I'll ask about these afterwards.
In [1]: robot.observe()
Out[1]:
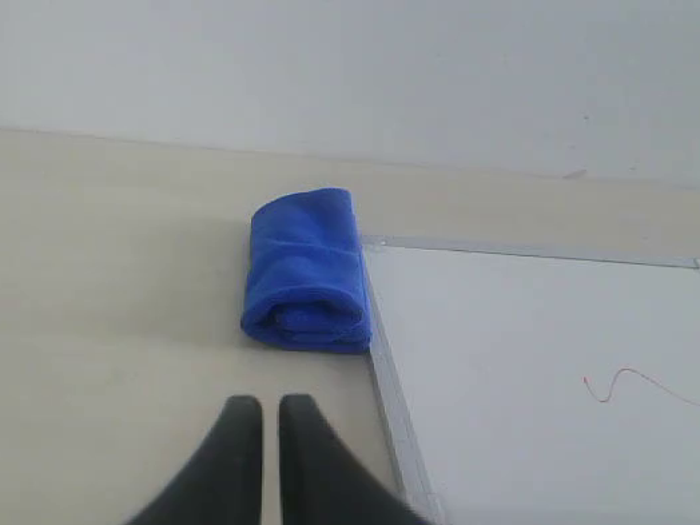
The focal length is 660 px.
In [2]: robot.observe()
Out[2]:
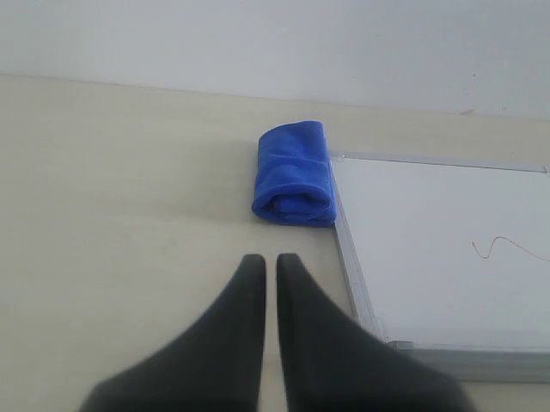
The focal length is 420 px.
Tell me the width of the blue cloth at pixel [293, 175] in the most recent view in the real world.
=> About 0.077 m.
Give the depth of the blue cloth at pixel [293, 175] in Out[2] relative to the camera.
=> About 0.415 m.
